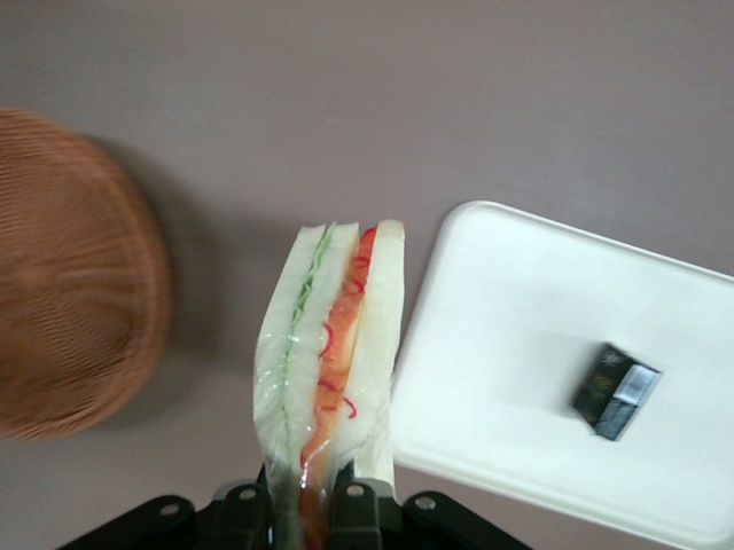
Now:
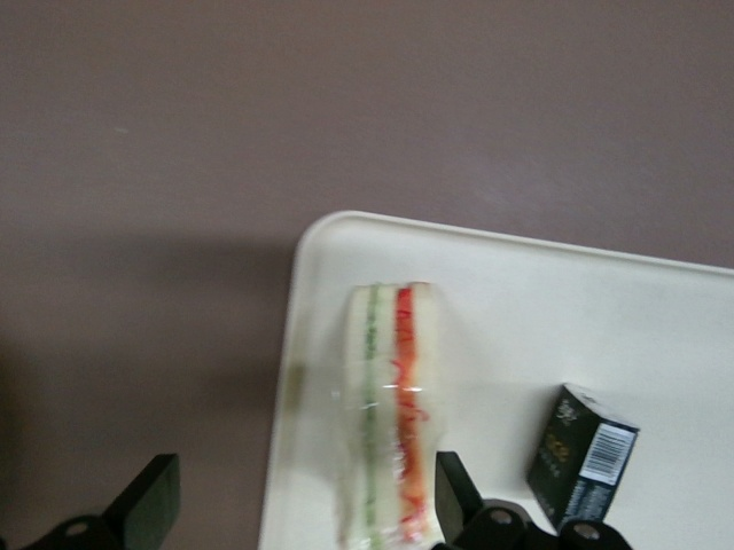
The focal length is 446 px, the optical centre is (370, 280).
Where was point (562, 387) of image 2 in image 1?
[606, 344]
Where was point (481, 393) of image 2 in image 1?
[551, 339]
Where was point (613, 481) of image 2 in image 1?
[638, 403]
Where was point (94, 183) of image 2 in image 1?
[310, 156]
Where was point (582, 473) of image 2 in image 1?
[615, 395]
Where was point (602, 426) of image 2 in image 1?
[635, 367]
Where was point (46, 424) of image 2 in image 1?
[245, 318]
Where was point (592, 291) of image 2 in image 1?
[641, 281]
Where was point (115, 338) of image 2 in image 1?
hidden
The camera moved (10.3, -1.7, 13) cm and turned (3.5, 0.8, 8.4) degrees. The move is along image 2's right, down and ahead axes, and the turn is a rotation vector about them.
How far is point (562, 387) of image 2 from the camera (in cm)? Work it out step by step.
Match in image 1: (606, 344)
Lens distortion: small
Without the rotation = (606, 344) rotated by (-3.5, -0.8, -8.4) degrees = (609, 336)
Shift in y = 336 - 387 = -51 px
Pixels from centre = 336 - 280 = 56 px
Depth = (focal length · move down - pixels from centre · move ahead) / shift = (446 · (-1.7) - 56 · 13) / (-51) = (-758.2 - 728) / (-51) = -1486.2 / (-51) = 29.1 cm
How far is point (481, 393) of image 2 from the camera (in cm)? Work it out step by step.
Match in image 1: (551, 339)
Lens distortion: small
Without the rotation = (551, 339) rotated by (-3.5, -0.8, -8.4) degrees = (554, 340)
Shift in x = 554 - 481 = 73 px
Pixels from centre = 554 - 370 = 184 px
Depth = (focal length · move right - pixels from centre · move ahead) / shift = (446 · 10.3 - 184 · 13) / 73 = (4593.8 - 2392) / 73 = 2201.8 / 73 = 30.2 cm
